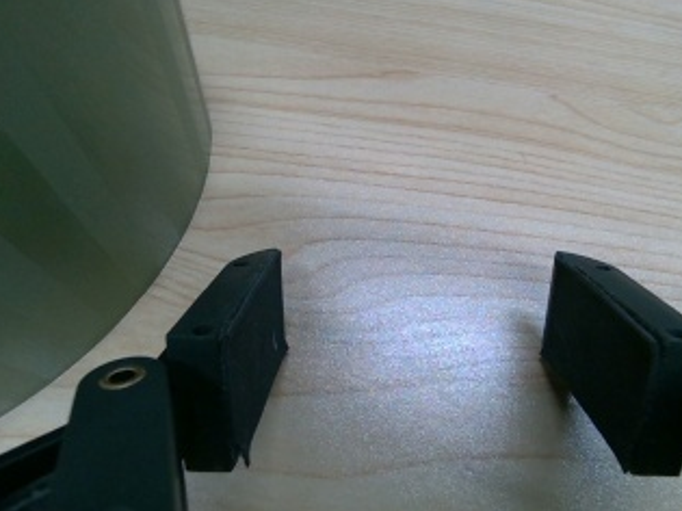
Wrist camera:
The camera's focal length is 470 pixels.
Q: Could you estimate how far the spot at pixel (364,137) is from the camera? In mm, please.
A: 142 mm
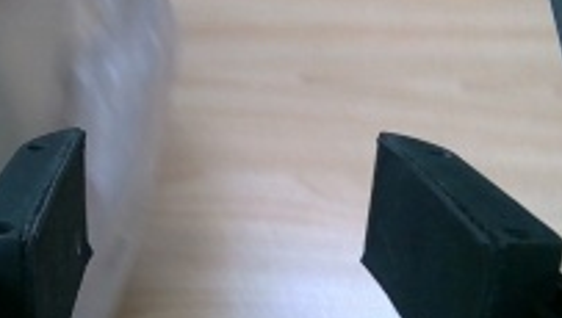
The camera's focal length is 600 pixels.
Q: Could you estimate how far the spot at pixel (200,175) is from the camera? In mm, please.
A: 280 mm
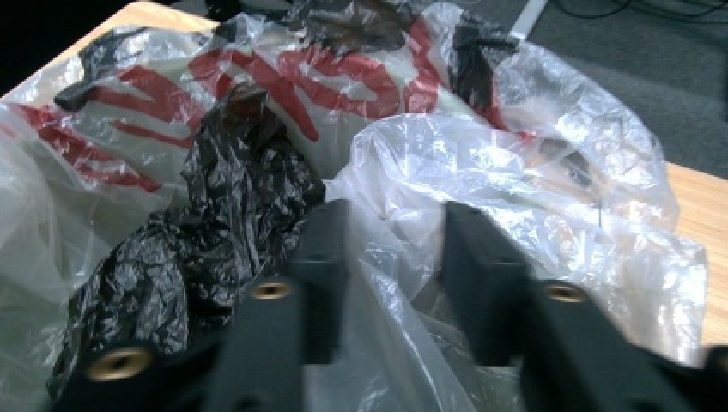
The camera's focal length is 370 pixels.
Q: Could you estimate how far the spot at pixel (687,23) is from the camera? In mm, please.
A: 1402 mm
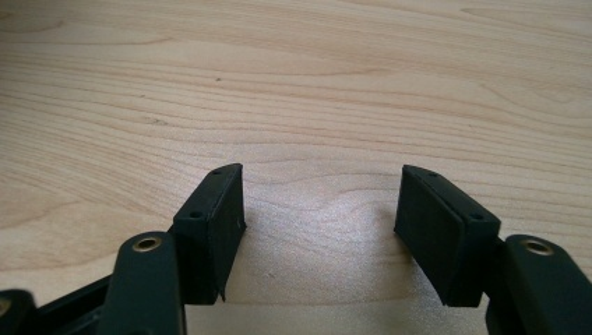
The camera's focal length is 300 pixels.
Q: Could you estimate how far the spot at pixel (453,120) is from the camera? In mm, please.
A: 135 mm
